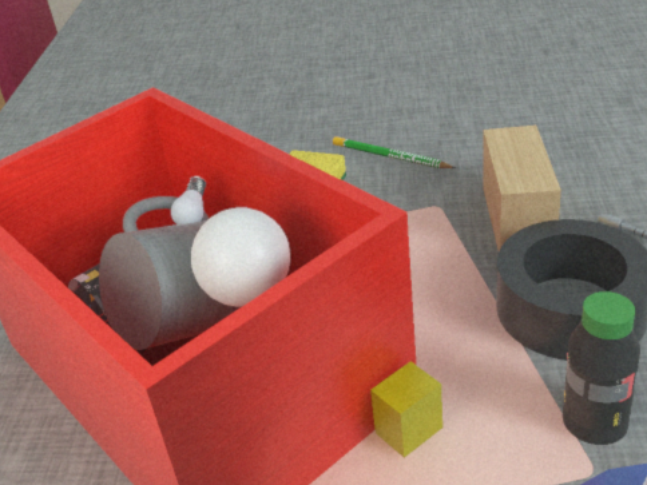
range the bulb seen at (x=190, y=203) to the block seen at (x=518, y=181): 28 cm
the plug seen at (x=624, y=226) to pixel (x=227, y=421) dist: 43 cm
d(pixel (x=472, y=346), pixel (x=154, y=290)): 26 cm
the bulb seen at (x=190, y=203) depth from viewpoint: 62 cm
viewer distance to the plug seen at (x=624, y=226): 74 cm
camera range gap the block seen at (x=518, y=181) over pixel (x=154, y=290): 16 cm
